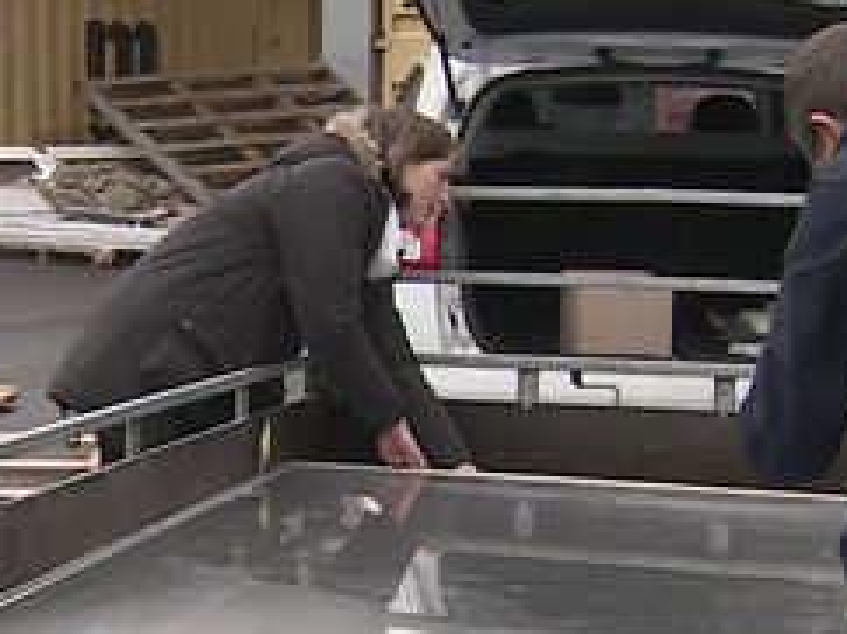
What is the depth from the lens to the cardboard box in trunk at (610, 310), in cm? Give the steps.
Opposite edges: (560, 315), (673, 315)
Actual size across the view ~ 30.5 cm
Size in the image = 673 - 560 = 113 px
Focal length ~ 2050 px
Depth = focal length * actual size / size in the image = 2050 * 30.5 / 113 = 553.3 cm
